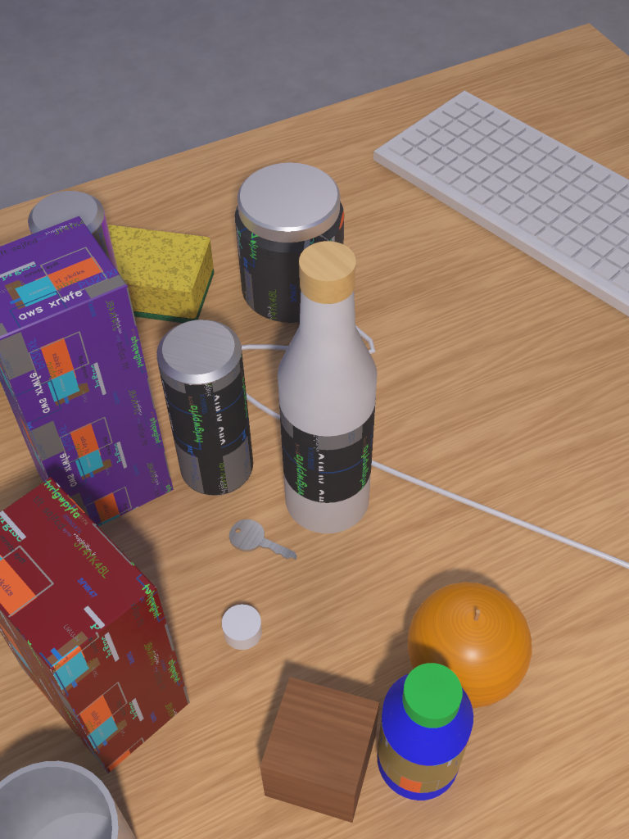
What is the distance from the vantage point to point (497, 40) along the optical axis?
2.508m

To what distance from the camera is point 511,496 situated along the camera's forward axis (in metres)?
0.708

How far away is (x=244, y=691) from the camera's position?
62.3 centimetres

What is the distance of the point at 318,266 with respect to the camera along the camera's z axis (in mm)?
522

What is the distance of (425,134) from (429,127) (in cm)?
1.0

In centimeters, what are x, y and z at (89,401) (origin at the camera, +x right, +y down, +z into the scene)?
(-13.5, -1.1, 59.8)

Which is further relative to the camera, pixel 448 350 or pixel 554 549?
pixel 448 350

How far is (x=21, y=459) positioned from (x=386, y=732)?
34.9 centimetres

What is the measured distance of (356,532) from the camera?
0.692 meters

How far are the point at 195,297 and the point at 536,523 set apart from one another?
31.8 cm

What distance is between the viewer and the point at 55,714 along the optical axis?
2.020ft

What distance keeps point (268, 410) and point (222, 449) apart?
96 millimetres

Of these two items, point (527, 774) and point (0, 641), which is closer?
point (527, 774)

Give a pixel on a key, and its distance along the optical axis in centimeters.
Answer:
[255,539], 68.6 centimeters

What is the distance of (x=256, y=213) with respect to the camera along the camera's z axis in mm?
737

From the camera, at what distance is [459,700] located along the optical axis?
1.669 ft

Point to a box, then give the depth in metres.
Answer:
[79, 372], 0.576 metres

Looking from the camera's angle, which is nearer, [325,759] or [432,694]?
[432,694]

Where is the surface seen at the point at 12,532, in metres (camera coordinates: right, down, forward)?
(-0.156, 0.058, 0.515)
